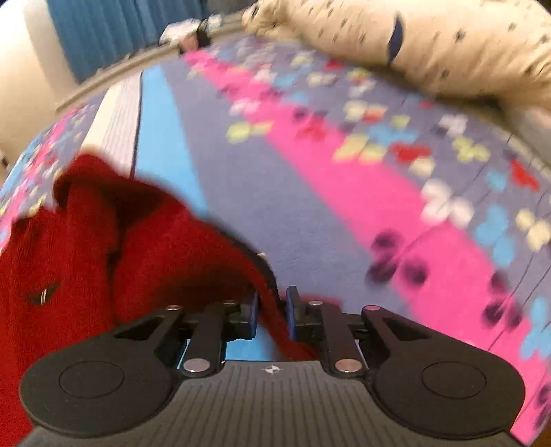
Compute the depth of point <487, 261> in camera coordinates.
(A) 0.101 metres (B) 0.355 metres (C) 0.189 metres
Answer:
C
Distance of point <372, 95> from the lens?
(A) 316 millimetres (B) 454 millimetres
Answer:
B
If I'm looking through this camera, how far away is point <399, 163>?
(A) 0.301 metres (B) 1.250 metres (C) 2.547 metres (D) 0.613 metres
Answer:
A
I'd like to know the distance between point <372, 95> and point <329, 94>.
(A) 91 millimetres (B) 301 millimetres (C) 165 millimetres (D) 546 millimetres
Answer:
A
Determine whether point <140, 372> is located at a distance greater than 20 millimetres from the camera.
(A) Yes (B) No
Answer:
A
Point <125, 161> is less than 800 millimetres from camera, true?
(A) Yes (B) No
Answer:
A
